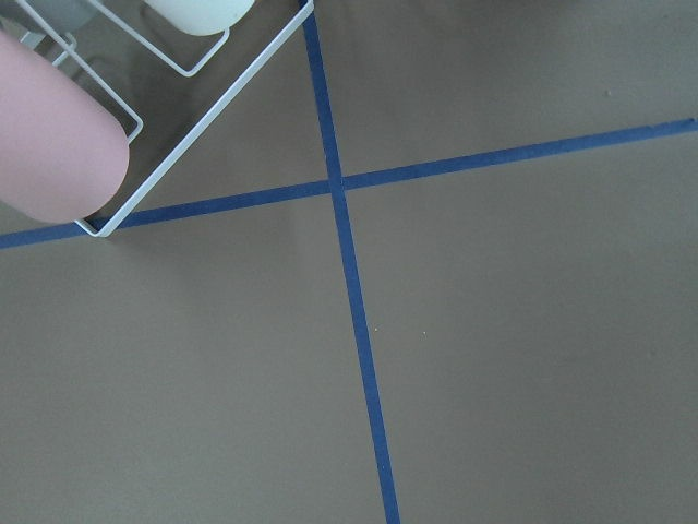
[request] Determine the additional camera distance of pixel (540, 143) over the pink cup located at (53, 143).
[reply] 10.9 cm
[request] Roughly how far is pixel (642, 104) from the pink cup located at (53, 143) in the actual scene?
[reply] 38.6 cm
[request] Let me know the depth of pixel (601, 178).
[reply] 36.9 cm
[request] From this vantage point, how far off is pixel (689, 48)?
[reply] 36.9 cm
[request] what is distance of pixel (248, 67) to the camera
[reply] 36.5 cm
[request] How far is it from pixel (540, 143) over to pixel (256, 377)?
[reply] 26.7 cm
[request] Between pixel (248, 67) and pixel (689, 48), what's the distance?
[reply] 32.3 cm
